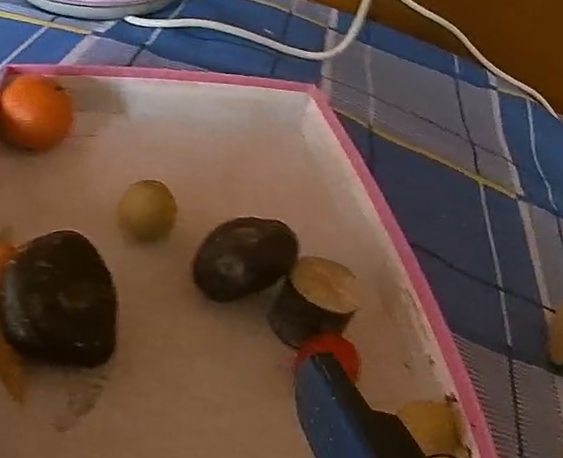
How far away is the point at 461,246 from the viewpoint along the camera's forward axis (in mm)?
329

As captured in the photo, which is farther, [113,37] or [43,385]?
[113,37]

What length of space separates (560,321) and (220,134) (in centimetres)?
23.4

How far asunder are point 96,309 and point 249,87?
0.184 metres

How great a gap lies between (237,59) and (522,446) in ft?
1.052

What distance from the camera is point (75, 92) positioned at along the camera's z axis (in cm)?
28.4

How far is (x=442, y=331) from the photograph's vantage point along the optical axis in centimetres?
22.3

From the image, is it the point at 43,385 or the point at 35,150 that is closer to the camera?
the point at 43,385

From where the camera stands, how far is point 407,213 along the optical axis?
33.0 cm

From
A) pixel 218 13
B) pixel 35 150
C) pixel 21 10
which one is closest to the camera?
pixel 35 150

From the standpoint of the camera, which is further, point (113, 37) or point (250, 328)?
point (113, 37)

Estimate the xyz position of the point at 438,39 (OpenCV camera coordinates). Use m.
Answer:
(0.180, -0.198, 0.547)

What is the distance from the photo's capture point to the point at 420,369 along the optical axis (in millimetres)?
230

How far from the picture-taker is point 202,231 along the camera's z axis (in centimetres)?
25.8

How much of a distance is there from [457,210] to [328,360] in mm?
270

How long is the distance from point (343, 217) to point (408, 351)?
85mm

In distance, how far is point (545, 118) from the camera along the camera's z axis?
48.8cm

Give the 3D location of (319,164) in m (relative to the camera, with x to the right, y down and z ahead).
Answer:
(0.023, -0.037, 0.318)

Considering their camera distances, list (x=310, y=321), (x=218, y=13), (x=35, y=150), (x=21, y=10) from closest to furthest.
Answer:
(x=310, y=321) → (x=35, y=150) → (x=21, y=10) → (x=218, y=13)

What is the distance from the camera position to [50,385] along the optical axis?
0.586ft

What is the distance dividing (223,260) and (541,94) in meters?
0.532

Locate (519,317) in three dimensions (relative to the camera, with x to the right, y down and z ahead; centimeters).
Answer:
(14.7, 5.2, 30.3)

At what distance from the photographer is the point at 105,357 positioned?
183 mm
